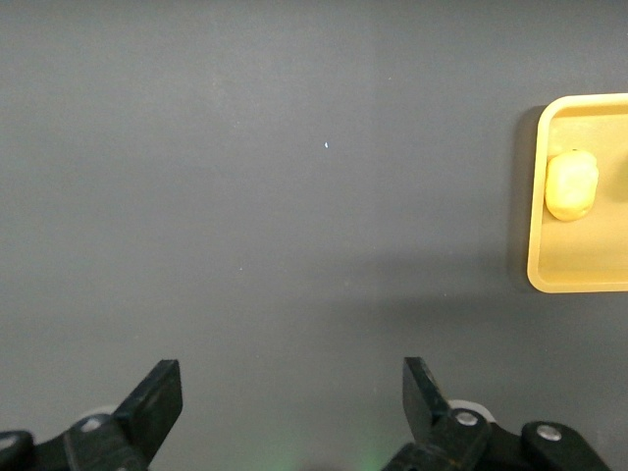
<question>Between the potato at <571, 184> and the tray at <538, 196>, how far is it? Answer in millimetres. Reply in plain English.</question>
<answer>Roughly 41 mm in a straight line.</answer>
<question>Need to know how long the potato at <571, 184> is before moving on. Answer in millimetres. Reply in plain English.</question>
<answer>around 93 mm</answer>
